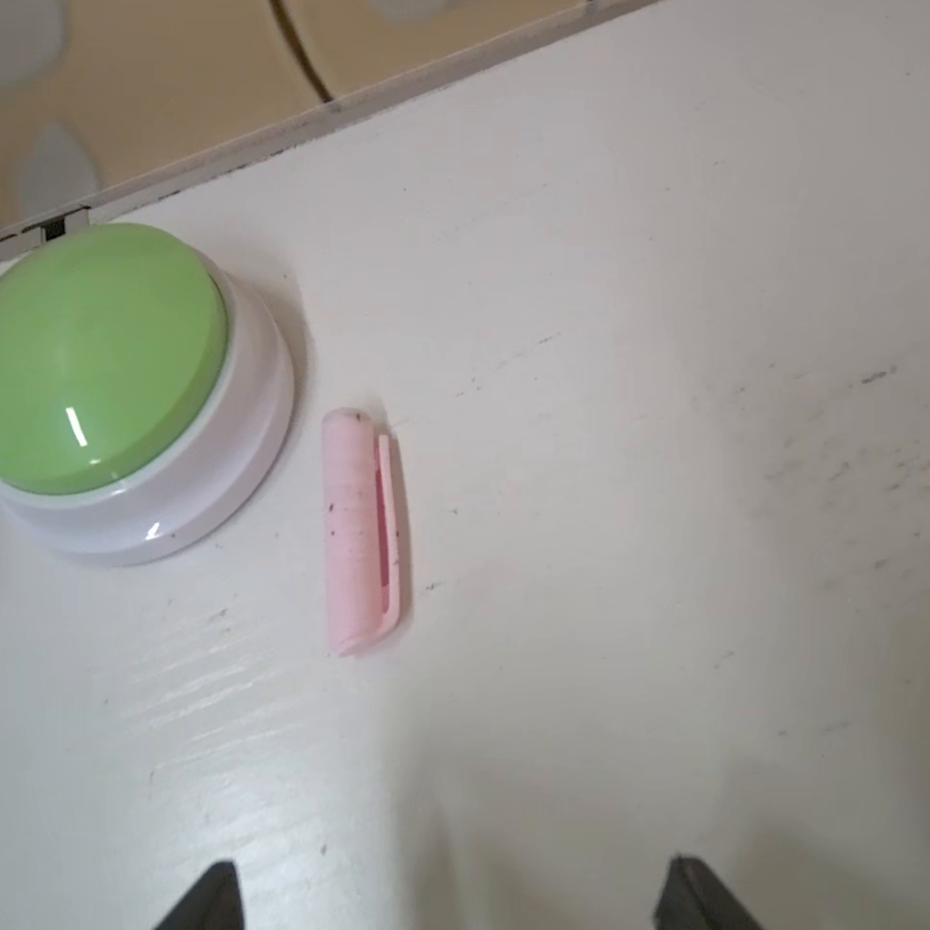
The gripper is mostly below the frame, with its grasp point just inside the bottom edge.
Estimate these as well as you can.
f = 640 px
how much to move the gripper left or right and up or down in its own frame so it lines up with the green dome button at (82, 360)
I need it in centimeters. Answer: 8.7 centimeters to the left, 5.3 centimeters up
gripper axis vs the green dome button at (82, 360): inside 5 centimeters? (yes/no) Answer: no
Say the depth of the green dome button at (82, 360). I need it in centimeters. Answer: ~15.4 centimeters
